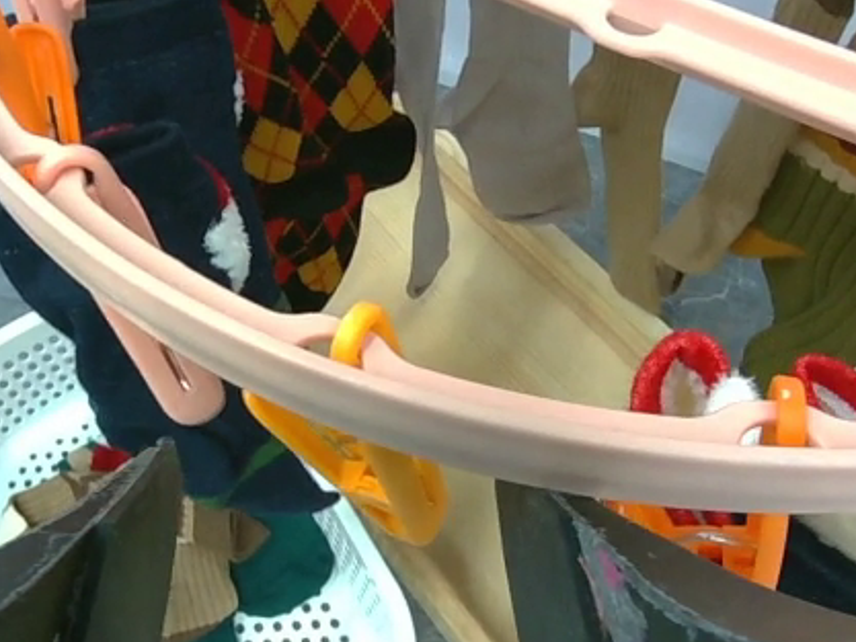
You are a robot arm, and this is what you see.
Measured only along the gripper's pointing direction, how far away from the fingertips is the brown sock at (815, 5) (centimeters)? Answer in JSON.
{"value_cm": 23.5}
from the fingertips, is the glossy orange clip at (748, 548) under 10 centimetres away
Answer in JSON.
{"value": true}
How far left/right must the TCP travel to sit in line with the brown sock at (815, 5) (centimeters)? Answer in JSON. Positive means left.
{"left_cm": -19.3}
